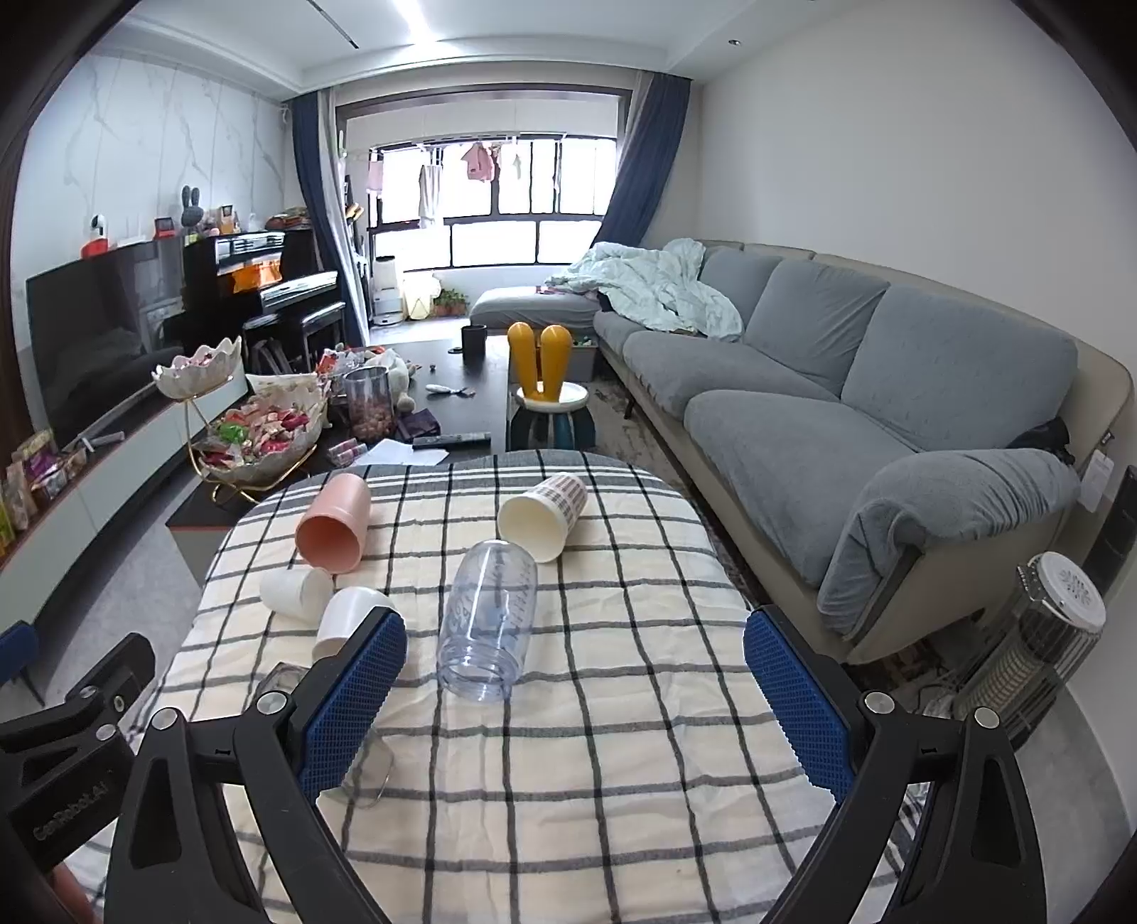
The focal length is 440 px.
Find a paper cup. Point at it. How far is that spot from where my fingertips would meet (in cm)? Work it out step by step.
Where the fingertips would meet: at (578, 610), depth ≈ 12.9 cm
Paper cup: at (539, 517), depth ≈ 41.6 cm
Ahead = object depth - fingertip depth = 41.6 - 12.9 = 28.7 cm
Right of the fingertips ≈ -3.5 cm
Down from the fingertips ≈ -1.0 cm
Distance = √(ahead² + right² + down²) = √(28.7² + (-3.5)² + (-1.0)²) = 28.9 cm
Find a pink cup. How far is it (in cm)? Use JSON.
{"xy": [333, 527], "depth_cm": 40.3}
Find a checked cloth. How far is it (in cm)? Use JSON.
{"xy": [637, 781], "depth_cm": 24.8}
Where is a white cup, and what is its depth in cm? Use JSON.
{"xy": [298, 591], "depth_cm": 31.9}
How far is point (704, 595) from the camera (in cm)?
40.3
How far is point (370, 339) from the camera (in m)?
3.420
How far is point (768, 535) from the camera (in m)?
0.809
